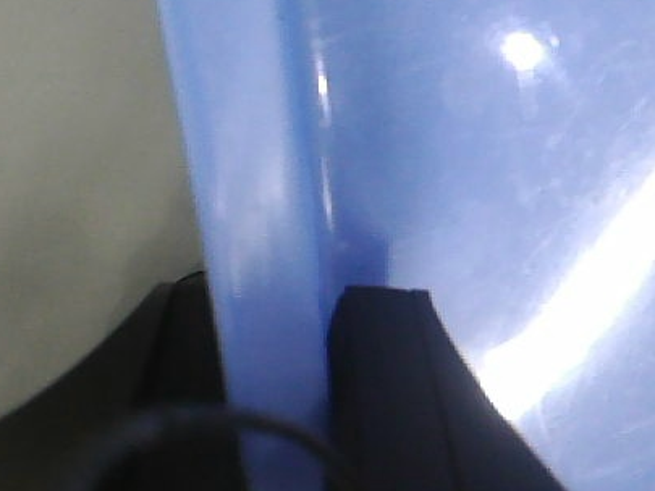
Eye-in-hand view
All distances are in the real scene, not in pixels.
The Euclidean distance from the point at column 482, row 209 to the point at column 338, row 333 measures forty-three millimetres.
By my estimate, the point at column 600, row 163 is one hundred thirty-five millimetres from the camera.
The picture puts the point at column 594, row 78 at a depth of one hundred twenty-nine millimetres.
